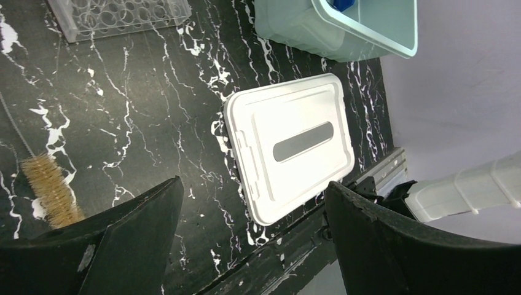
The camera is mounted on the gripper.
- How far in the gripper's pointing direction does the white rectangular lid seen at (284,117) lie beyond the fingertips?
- 0.247 meters
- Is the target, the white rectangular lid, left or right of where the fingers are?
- Right
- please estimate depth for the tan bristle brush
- 0.245 meters
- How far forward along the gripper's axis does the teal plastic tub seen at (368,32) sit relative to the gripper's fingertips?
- 0.279 meters
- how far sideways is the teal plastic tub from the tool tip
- 0.159 meters right
